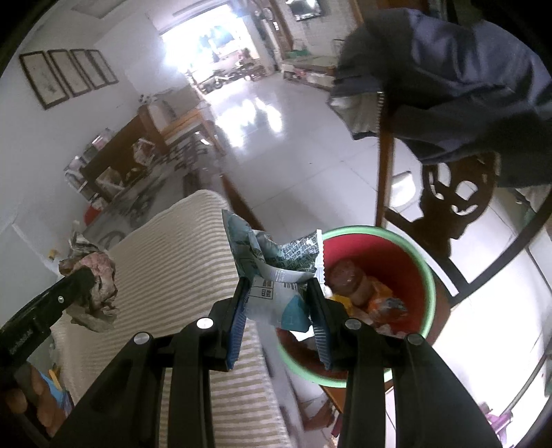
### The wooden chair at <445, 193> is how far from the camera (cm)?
31.6 centimetres.

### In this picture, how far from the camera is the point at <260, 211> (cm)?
Depth: 140.3 centimetres.

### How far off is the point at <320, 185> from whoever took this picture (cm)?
Approximately 135.2 centimetres.

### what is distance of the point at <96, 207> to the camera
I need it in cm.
I'd estimate 93.0 centimetres.

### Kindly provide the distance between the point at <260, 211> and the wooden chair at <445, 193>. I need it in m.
It comes to 1.174 metres.

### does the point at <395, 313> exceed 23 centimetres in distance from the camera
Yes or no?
Yes.

